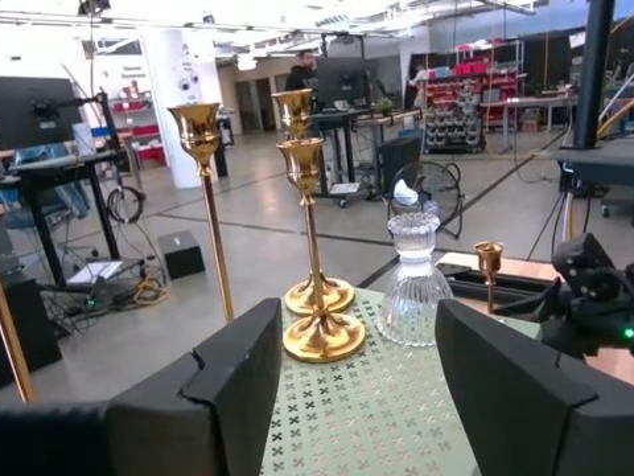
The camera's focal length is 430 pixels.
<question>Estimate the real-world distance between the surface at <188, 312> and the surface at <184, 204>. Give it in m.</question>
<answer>2.644 metres.</answer>
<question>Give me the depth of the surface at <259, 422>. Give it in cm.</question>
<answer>8.4 centimetres.</answer>
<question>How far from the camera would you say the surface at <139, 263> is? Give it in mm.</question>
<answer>3250 millimetres.</answer>
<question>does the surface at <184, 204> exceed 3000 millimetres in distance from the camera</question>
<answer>Yes.</answer>
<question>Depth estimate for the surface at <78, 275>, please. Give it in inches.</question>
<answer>120.6 inches.</answer>
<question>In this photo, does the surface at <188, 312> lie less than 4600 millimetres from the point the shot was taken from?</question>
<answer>Yes.</answer>
